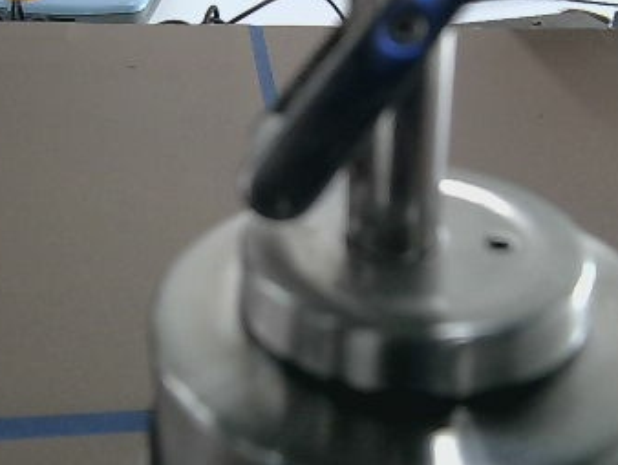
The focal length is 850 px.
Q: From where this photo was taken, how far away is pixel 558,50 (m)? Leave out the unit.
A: 0.651
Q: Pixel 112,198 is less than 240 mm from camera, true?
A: No.
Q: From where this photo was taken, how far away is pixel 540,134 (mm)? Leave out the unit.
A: 526
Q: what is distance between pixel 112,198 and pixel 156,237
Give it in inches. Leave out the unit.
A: 1.7
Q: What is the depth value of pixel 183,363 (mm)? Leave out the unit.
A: 143
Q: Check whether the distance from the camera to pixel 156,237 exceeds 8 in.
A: Yes.
